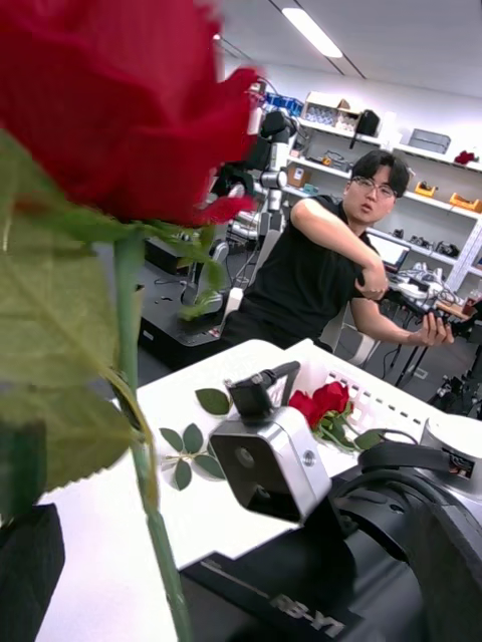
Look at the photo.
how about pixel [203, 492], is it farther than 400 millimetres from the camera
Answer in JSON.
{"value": true}
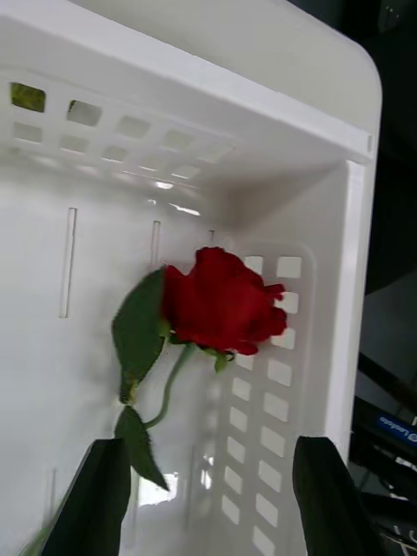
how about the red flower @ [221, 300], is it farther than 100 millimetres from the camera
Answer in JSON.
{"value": true}
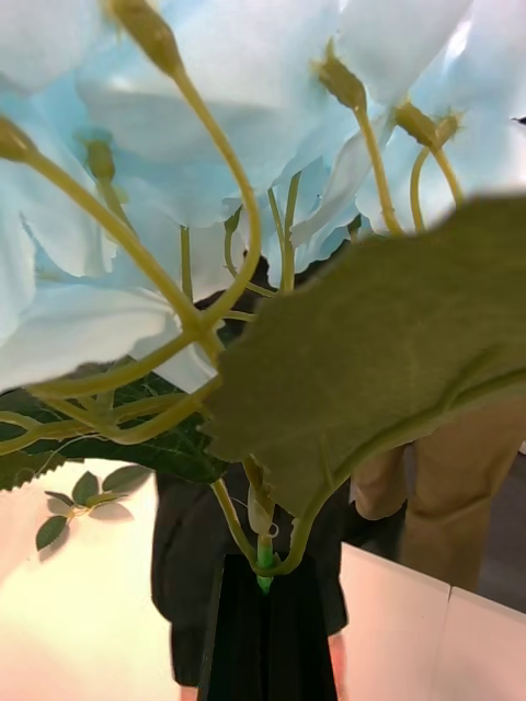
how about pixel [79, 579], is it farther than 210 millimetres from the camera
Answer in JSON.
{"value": true}
